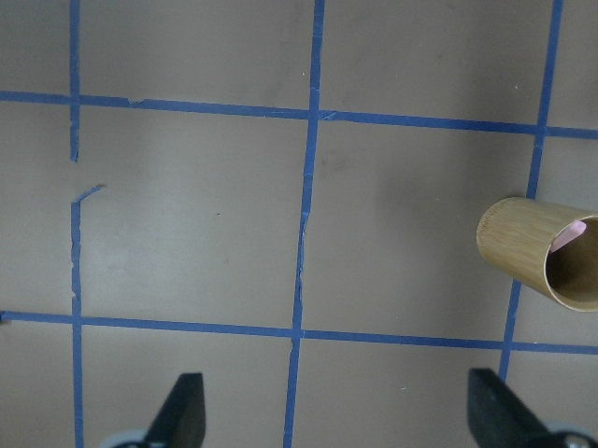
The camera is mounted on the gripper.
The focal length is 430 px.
- What's the depth of the spot at <273, 59> in this frame?
Options: 43.6 centimeters | 87.4 centimeters
- 43.6 centimeters
- The spot at <547, 250> is how far from the camera?
Options: 34.0 centimeters | 20.7 centimeters
- 34.0 centimeters
- Depth estimate for the spot at <185, 218>, please.
Options: 71.2 centimeters | 46.2 centimeters
- 46.2 centimeters
